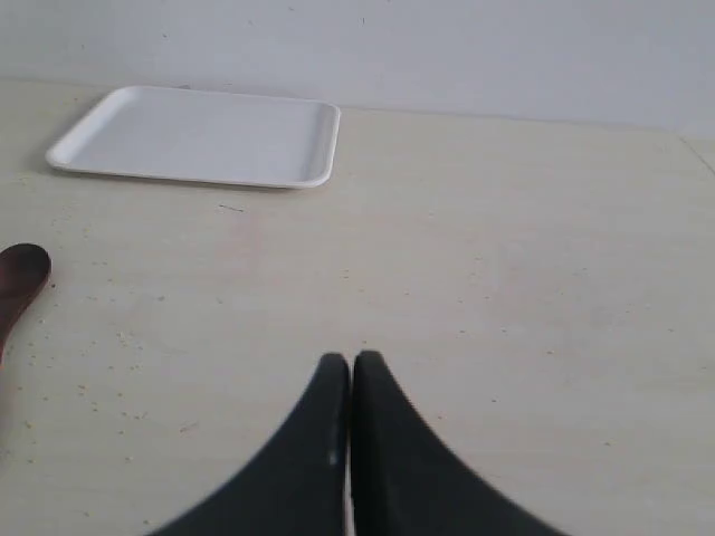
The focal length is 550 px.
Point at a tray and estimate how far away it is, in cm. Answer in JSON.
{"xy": [202, 136], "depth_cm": 56.9}
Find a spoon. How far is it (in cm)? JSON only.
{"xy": [20, 280], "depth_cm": 37.7}
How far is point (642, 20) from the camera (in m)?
0.58
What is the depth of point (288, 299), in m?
0.39
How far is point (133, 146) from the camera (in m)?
0.54
